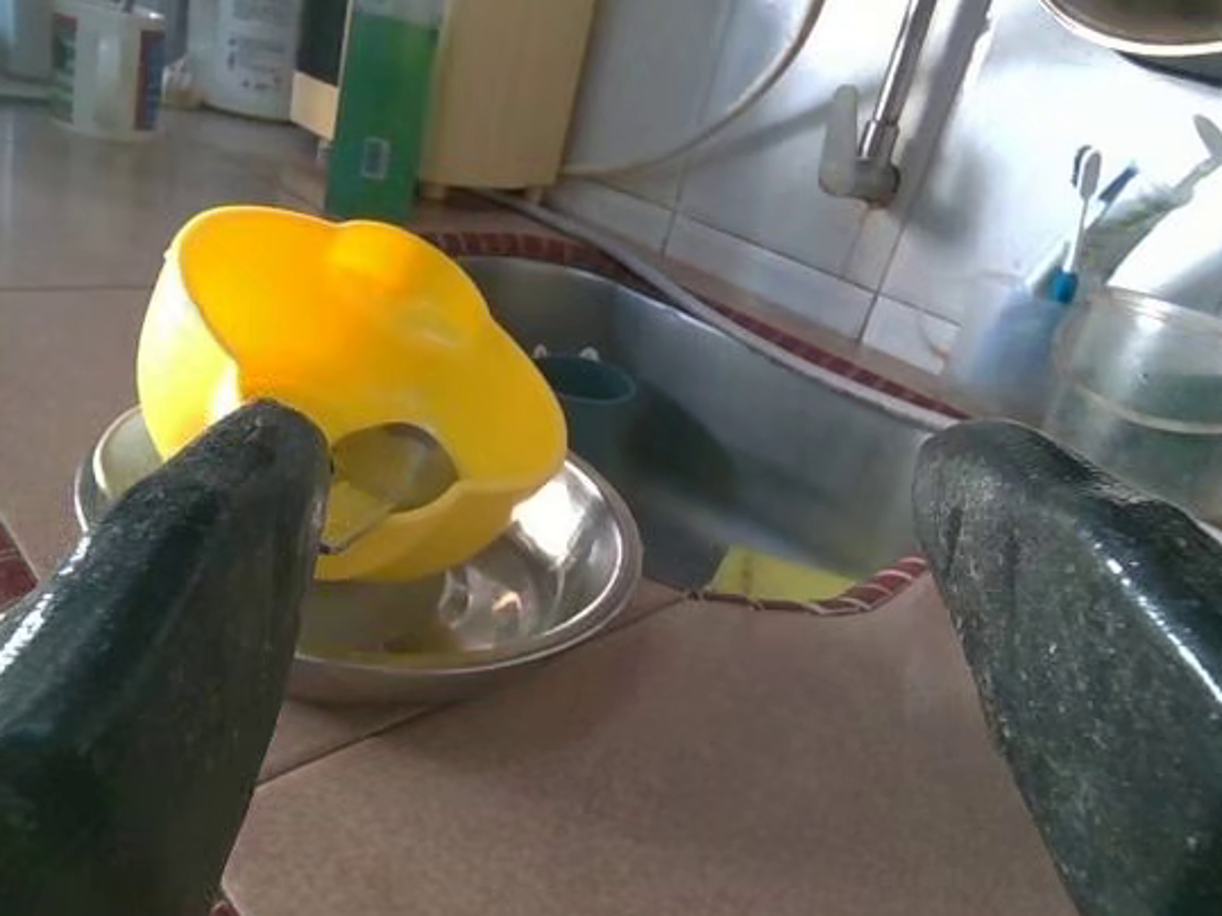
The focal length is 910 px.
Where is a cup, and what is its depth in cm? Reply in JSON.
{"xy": [105, 48], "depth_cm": 65.7}
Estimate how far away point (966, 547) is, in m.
0.088
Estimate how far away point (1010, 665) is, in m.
0.081
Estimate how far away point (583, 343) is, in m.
0.709
